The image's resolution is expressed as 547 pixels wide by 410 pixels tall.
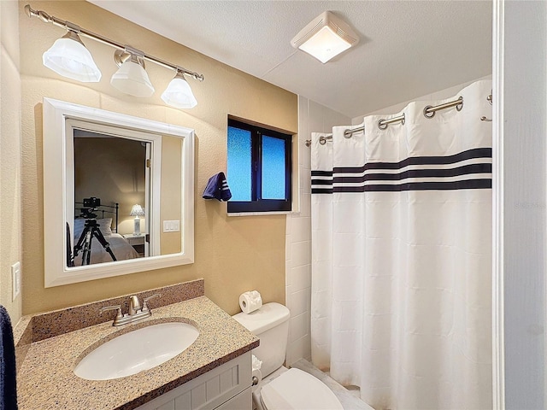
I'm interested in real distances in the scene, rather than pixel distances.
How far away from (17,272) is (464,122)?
6.70 feet

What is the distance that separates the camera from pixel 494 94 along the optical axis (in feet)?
1.08

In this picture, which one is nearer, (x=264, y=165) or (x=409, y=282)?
(x=409, y=282)

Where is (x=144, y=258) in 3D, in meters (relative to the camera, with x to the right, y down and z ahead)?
(-0.66, 0.27, 1.14)

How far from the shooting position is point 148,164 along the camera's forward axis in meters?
1.17

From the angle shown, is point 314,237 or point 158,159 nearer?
point 158,159

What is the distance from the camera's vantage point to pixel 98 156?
3.41ft

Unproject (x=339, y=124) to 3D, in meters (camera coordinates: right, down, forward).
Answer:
(0.63, -0.76, 2.12)

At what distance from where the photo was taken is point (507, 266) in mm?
315

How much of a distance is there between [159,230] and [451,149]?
1.64 metres

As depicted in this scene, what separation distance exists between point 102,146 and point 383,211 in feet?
5.23

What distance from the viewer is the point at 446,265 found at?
1256mm

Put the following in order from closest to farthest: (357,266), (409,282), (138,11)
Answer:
(138,11)
(409,282)
(357,266)

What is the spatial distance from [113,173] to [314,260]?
56.5 inches

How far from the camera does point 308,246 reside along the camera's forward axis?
6.25 ft

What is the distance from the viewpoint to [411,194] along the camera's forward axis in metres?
1.29

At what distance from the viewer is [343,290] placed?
165 centimetres

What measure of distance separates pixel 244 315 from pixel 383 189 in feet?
3.97

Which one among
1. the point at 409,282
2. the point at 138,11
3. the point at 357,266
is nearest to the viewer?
the point at 138,11

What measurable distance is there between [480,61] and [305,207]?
54.8 inches

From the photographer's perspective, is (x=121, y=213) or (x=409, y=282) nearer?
(x=121, y=213)

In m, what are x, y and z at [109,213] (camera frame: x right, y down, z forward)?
(-0.77, 0.04, 1.06)

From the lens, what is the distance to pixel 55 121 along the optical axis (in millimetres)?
914
